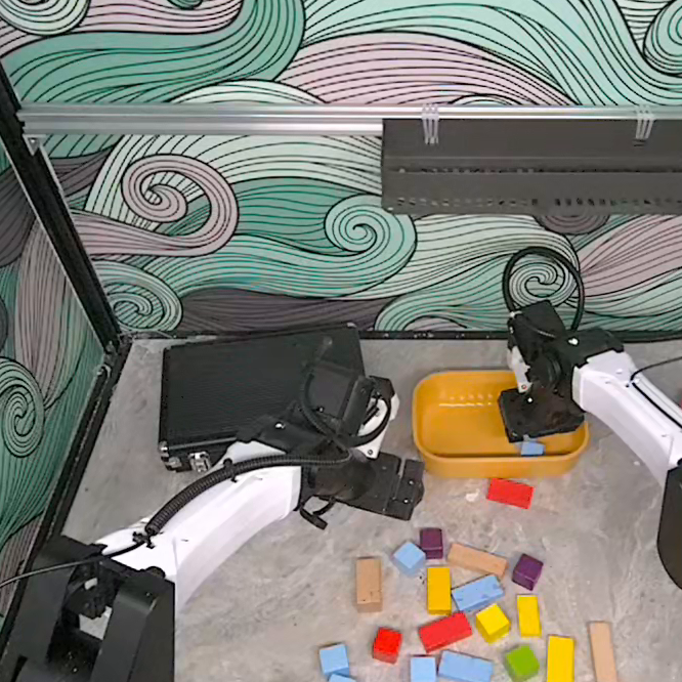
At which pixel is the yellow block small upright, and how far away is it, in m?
(528, 607), 0.924 m
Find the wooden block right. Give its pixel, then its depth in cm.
(604, 644), 89.1 cm
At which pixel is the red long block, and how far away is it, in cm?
(453, 628), 91.1 cm
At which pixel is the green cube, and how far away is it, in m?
(521, 664), 0.871 m
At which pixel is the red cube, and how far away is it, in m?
(386, 644), 0.883 m
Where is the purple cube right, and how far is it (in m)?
(527, 569), 0.947 m
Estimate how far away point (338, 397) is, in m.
0.714
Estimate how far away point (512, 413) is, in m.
1.018
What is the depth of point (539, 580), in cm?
95.3
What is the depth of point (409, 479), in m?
0.823
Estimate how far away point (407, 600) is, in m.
0.941
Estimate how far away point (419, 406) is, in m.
1.083
